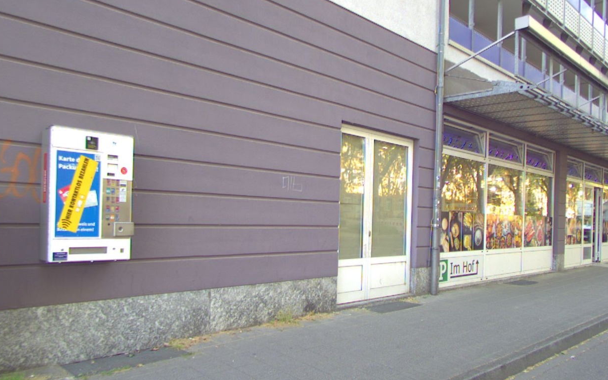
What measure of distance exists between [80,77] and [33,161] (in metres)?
0.80

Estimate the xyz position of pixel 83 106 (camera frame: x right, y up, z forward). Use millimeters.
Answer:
(-1878, 681, 4162)

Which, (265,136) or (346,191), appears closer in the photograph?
(265,136)

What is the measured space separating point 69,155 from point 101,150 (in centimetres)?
28

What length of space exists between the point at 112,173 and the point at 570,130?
34.2 ft

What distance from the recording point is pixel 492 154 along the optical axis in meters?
12.3

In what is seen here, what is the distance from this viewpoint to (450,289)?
8.53 metres

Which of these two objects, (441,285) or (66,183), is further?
(441,285)

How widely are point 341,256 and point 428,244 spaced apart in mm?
2095

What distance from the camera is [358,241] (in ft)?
23.3

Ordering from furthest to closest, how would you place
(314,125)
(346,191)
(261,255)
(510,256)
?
(510,256)
(346,191)
(314,125)
(261,255)

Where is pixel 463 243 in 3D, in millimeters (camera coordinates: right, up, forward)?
(2973, -976, 9314)

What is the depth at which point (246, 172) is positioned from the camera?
5437 mm

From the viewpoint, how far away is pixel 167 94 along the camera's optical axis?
4.73 meters

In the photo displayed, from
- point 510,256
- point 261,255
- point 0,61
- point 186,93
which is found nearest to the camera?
point 0,61

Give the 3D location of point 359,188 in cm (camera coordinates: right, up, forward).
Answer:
(79, 1, 713)

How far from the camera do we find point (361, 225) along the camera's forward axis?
717 cm

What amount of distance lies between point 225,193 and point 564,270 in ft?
35.0

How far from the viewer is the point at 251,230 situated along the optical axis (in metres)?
5.48

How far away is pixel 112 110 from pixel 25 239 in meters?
1.30

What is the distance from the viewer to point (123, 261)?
14.3ft

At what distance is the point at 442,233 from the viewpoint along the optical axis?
27.9 ft

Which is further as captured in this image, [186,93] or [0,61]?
[186,93]
